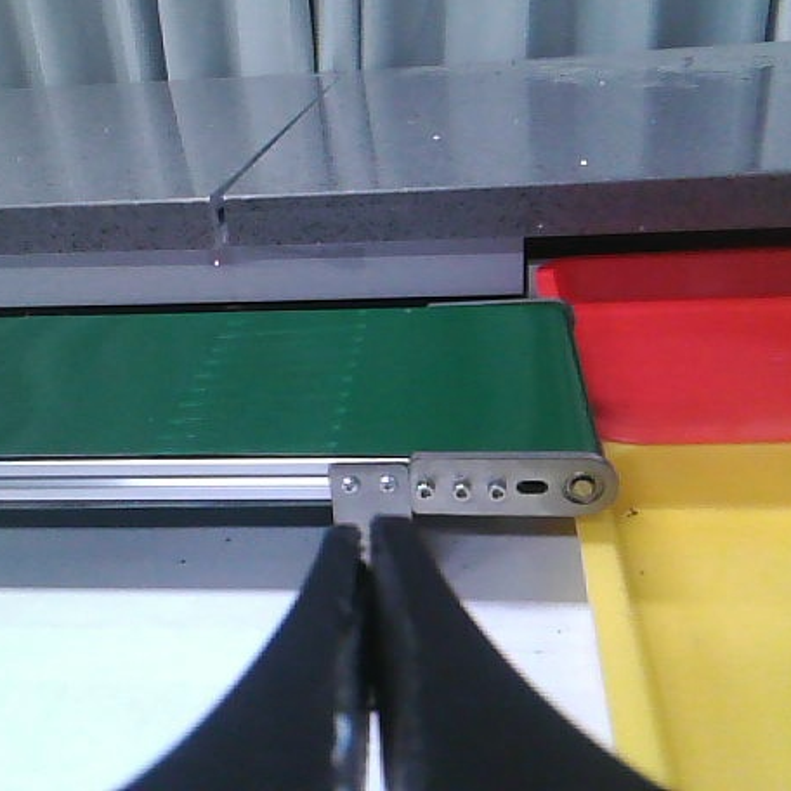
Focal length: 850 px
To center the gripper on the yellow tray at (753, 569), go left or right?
right
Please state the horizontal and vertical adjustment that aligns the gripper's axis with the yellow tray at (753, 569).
right by 162 mm, down by 143 mm
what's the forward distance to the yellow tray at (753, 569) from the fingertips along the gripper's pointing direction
about 214 mm
